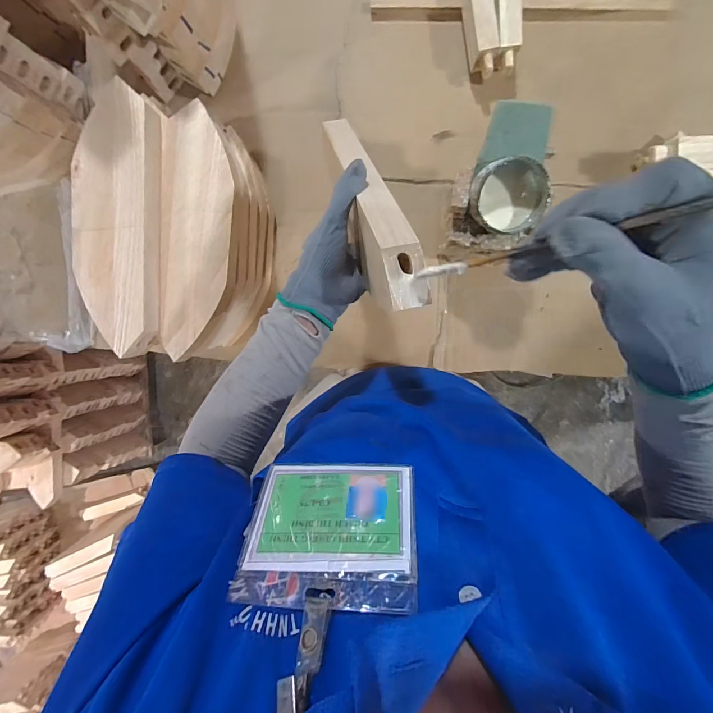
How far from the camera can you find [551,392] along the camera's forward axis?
1.276 metres

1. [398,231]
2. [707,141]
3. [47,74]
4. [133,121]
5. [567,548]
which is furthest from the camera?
[47,74]

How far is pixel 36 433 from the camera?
3.074 ft

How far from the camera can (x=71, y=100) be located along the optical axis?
1.910ft

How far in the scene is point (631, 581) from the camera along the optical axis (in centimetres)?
20.0

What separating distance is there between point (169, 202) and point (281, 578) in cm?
46.9

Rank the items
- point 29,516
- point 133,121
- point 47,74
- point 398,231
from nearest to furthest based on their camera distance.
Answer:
point 398,231 → point 133,121 → point 47,74 → point 29,516

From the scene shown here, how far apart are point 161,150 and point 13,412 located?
0.806 meters

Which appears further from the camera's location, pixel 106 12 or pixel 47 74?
pixel 47 74

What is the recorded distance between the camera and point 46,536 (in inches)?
53.04

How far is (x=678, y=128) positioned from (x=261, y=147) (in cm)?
67.6

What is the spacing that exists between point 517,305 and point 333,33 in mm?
543

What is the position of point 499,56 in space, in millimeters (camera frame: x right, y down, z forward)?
(213, -447, 522)

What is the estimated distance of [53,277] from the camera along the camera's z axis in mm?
662

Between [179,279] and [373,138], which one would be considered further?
[373,138]

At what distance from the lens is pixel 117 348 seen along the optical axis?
448mm

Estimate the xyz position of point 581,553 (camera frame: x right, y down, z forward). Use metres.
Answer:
(0.134, 0.117, 0.209)

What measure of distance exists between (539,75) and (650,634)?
71.1 cm

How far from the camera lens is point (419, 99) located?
580 millimetres

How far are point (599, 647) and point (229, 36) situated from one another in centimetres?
85.8

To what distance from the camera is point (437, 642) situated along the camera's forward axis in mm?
160

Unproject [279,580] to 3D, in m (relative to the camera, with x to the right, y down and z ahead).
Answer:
(-0.042, 0.122, 0.191)

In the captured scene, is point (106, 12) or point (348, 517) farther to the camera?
point (106, 12)
